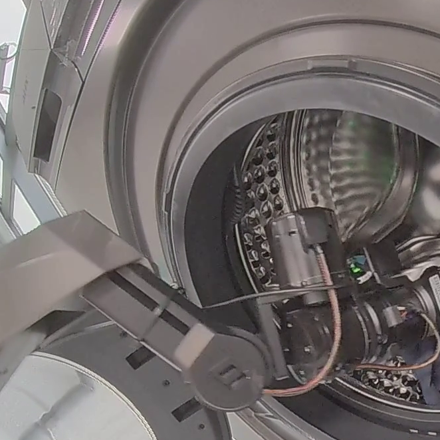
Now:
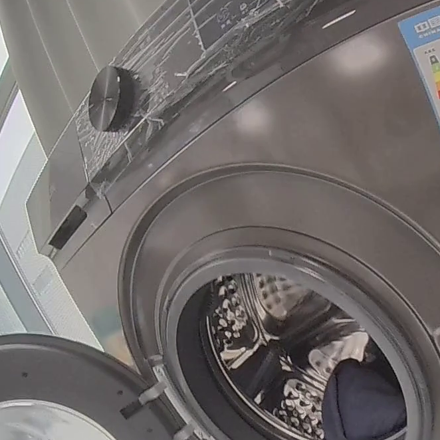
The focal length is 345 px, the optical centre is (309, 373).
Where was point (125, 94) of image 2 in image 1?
out of view
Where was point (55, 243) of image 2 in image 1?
[44, 154]
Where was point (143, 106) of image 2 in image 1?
out of view
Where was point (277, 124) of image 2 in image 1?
out of view
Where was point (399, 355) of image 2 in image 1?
out of view
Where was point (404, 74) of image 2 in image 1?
out of view
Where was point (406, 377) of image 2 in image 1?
out of view
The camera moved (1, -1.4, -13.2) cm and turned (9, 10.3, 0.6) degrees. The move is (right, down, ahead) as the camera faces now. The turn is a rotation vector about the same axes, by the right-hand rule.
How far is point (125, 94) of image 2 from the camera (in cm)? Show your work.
In image 1: out of view, so can't triangulate
Estimated depth: about 21.3 cm
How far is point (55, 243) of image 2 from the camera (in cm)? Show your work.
In image 1: (44, 154)
Lens distortion: too large to triangulate
Estimated depth: about 38.1 cm
